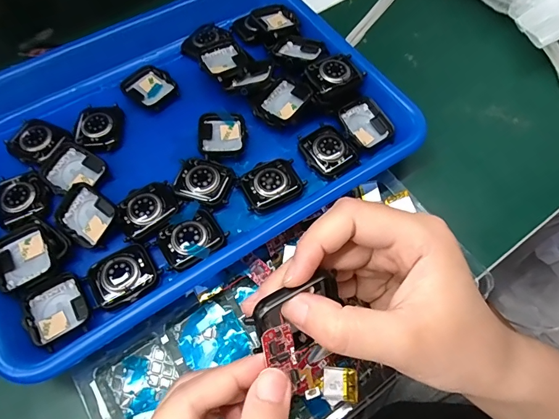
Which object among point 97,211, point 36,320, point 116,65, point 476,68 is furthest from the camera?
point 476,68

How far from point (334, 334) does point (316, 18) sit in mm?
300

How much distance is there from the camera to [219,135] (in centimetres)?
31.5

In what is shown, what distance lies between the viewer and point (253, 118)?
32.0 centimetres

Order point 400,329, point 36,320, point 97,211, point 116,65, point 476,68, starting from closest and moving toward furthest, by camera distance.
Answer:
point 400,329 < point 36,320 < point 97,211 < point 116,65 < point 476,68

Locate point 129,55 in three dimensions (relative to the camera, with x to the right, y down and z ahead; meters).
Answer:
(-0.144, -0.148, 0.371)

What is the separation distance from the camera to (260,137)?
1.040 ft

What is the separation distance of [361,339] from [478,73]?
38.1 cm

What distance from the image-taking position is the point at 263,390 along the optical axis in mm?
154

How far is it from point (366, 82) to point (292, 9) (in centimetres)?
10.9

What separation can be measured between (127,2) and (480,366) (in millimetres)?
2435

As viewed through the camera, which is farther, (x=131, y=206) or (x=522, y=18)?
(x=522, y=18)

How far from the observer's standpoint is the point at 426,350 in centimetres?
15.9

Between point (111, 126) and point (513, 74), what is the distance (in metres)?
0.390

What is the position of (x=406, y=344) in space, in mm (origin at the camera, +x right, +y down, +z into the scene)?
(52, 55, 158)

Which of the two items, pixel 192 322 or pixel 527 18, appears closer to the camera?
pixel 192 322

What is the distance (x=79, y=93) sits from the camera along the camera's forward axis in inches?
13.43

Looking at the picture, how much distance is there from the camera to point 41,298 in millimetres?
255

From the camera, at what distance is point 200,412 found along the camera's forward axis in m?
0.150

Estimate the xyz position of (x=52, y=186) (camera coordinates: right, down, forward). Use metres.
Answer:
(-0.170, -0.017, 0.289)

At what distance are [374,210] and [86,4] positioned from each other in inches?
91.37

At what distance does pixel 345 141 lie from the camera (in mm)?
306

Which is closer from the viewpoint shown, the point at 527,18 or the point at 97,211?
the point at 97,211
